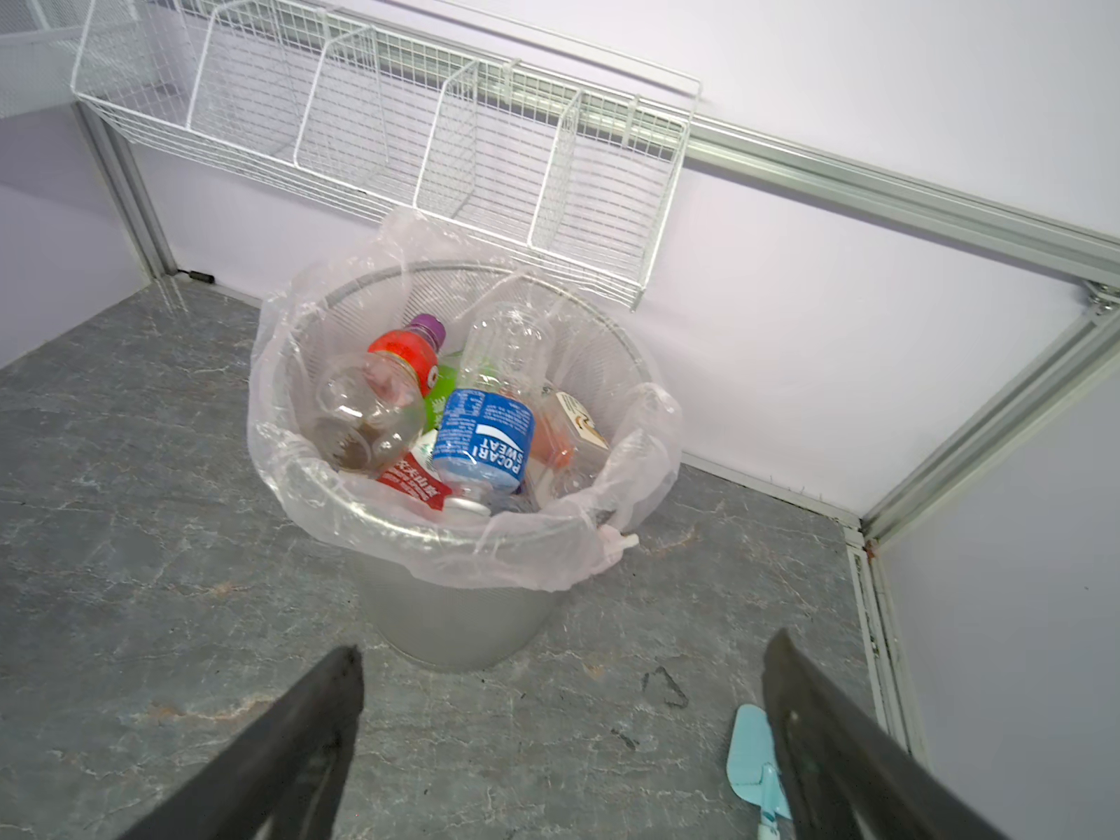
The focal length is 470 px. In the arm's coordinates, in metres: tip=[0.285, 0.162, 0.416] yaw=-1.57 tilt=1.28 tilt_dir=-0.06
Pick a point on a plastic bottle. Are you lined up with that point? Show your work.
Plastic bottle: at (484, 443)
Going straight down, the gripper lands: below the picture
Offset right in the picture ≈ -0.024 m
Offset up in the picture ≈ 0.172 m
Picture right, in the arm's axes = (cos(yaw), sin(yaw)) = (cos(-1.57), sin(-1.57)) = (0.001, -1.000)
Picture up, in the arm's axes = (-sin(yaw), cos(yaw)) = (1.000, 0.001)
Move = offset right · picture right + offset up · picture up = -0.024 · (0.001, -1.000) + 0.172 · (1.000, 0.001) = (0.172, 0.024) m
Target = tip + move = (0.285, 0.162) + (0.172, 0.024) = (0.457, 0.186) m
Length of the move = √(0.172² + 0.024²) = 0.174 m
Lined up (within 0.02 m)? 0.174 ≥ 0.02, so no
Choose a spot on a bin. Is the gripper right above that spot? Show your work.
Bin: at (458, 625)
Going straight down, the gripper lands: below the picture
Offset right in the picture ≈ -0.028 m
Offset up in the picture ≈ 0.122 m
Picture right, in the arm's axes = (cos(yaw), sin(yaw)) = (cos(-1.57), sin(-1.57)) = (0.001, -1.000)
Picture up, in the arm's axes = (-sin(yaw), cos(yaw)) = (1.000, 0.001)
Move = offset right · picture right + offset up · picture up = -0.028 · (0.001, -1.000) + 0.122 · (1.000, 0.001) = (0.122, 0.028) m
Target = tip + move = (0.285, 0.162) + (0.122, 0.028) = (0.407, 0.190) m
Length of the move = √(0.122² + 0.028²) = 0.125 m
Lined up (within 0.02 m)? 0.125 ≥ 0.02, so no
